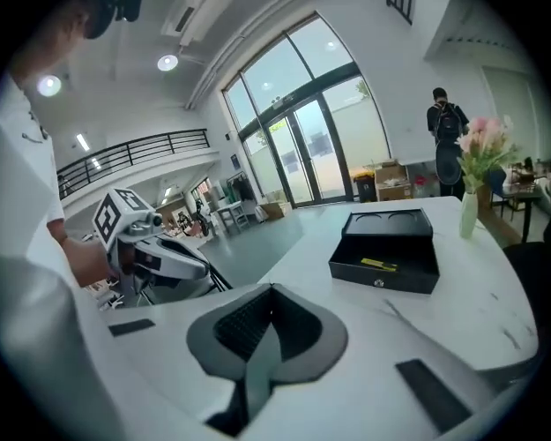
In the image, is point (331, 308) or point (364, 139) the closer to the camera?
point (331, 308)

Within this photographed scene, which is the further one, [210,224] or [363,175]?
[210,224]

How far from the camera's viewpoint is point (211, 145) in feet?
13.615

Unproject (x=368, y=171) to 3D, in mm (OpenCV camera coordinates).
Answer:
(1902, -994, 2296)

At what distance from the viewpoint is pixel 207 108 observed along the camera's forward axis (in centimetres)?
345.7

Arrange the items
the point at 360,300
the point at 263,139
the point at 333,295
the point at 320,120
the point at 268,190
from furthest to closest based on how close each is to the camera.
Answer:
the point at 268,190 > the point at 263,139 > the point at 320,120 > the point at 333,295 > the point at 360,300

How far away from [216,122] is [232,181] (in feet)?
6.831

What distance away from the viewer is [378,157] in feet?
6.877

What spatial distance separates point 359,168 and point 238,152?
3.245 m

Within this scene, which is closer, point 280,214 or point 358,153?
point 358,153

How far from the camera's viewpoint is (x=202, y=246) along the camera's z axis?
3679 millimetres

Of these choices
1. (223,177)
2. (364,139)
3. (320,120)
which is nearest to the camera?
(364,139)

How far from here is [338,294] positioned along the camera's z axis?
10.57 inches

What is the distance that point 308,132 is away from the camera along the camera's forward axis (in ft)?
8.738

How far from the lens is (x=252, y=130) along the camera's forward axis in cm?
329.4

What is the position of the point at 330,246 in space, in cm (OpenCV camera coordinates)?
(19.4, 9.2, 44.8)

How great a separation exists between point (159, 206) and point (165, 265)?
22.374 ft

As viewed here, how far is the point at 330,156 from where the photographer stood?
2.661m

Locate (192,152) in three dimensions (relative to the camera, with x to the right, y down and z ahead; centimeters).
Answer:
(-258.1, -212.9, 348.5)

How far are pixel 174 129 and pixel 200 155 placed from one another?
131.6 centimetres

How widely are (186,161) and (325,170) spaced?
3947 mm

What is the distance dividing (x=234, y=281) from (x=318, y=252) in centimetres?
160.4

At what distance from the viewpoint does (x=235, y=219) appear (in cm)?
342.1
